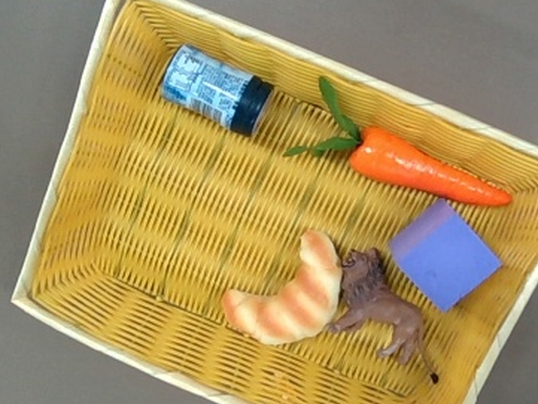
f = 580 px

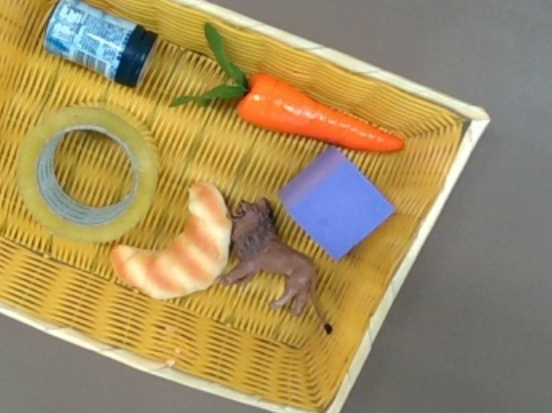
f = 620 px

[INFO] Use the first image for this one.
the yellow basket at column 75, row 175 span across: 37.3 centimetres
